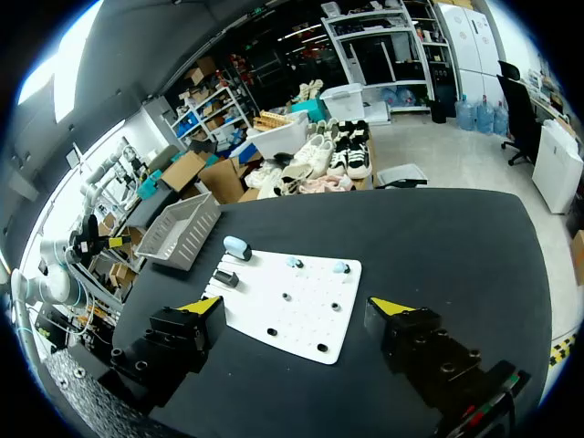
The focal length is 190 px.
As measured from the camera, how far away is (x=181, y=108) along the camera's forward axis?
10.589ft

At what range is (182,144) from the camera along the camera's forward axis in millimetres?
4122

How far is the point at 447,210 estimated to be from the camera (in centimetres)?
27.1

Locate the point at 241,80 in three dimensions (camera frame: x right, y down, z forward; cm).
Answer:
(-93.9, -255.2, 248.5)

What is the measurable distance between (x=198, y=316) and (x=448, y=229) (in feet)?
1.148

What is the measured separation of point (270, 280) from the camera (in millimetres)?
325

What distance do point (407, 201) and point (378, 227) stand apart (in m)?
0.088

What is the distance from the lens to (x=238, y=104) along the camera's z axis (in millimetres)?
2850

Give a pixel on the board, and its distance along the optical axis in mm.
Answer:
(292, 311), 269 mm

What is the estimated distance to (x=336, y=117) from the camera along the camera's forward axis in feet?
3.918

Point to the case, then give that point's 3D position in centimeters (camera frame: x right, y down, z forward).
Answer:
(235, 247), at (-11.1, 3.4, 34.3)

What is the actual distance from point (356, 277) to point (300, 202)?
242mm

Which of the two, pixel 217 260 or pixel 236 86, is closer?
pixel 217 260

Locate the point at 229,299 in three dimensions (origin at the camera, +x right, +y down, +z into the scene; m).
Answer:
(-0.125, 0.133, 0.330)

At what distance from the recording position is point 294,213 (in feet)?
1.419

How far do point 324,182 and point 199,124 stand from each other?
400.6 centimetres

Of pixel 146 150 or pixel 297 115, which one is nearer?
pixel 297 115

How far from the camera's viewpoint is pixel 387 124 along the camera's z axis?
218.7cm

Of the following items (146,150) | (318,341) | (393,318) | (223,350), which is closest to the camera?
(393,318)
